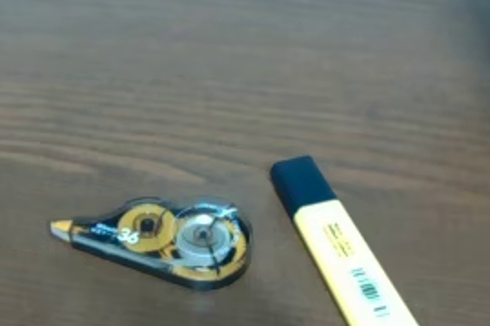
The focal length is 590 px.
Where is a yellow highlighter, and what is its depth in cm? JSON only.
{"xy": [377, 315], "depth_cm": 24.2}
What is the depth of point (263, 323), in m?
0.258
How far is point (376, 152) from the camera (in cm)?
33.6
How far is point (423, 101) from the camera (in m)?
0.370
